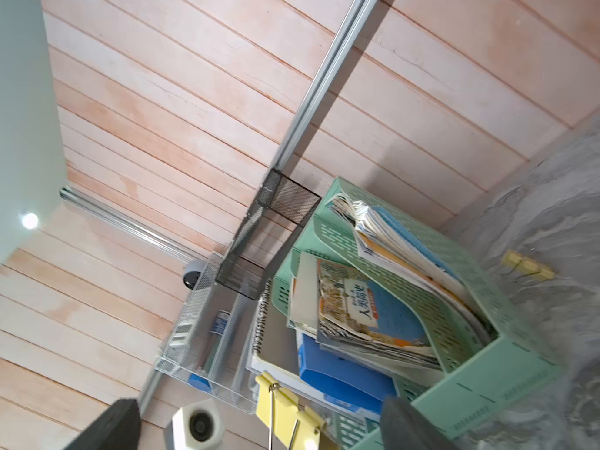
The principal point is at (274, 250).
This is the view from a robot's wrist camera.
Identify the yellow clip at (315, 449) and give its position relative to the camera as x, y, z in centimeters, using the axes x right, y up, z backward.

[2.7, -9.4, -14.6]

